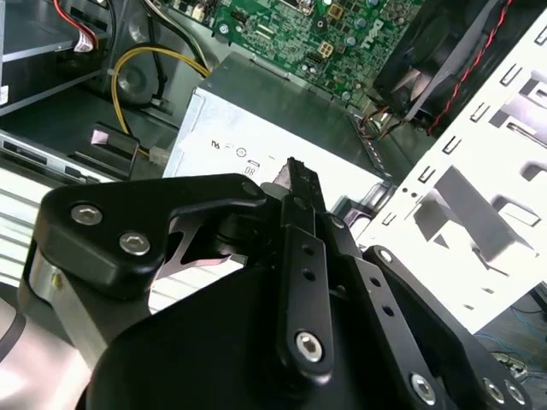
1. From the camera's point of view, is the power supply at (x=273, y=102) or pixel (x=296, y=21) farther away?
pixel (x=296, y=21)
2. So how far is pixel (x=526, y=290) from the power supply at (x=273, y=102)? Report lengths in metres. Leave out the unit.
0.481
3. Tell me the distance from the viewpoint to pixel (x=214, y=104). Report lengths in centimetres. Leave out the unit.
20.2
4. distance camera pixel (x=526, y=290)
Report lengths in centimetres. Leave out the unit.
48.6
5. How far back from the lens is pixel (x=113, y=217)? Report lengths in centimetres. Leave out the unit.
7.7
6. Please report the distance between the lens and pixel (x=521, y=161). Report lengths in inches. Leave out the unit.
14.6
